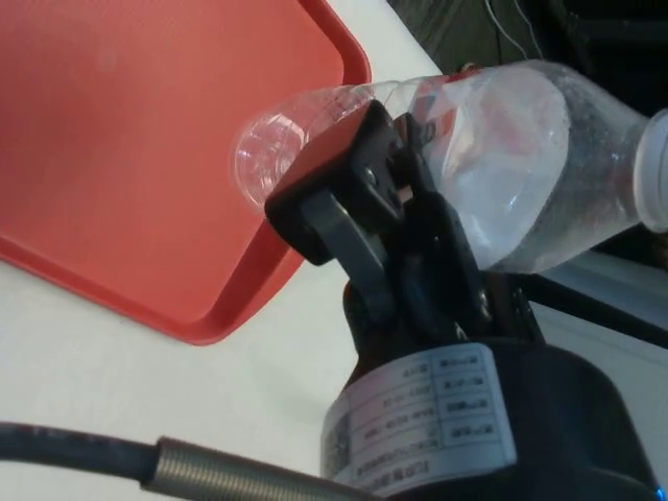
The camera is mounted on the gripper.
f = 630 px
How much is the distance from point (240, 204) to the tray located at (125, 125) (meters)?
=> 0.103 meters
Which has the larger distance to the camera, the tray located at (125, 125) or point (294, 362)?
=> Point (294, 362)
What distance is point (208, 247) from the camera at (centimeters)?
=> 46.1 centimeters
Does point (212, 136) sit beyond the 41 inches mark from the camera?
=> No
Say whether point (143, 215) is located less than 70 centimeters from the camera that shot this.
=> Yes
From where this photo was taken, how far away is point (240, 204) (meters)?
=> 0.469 meters
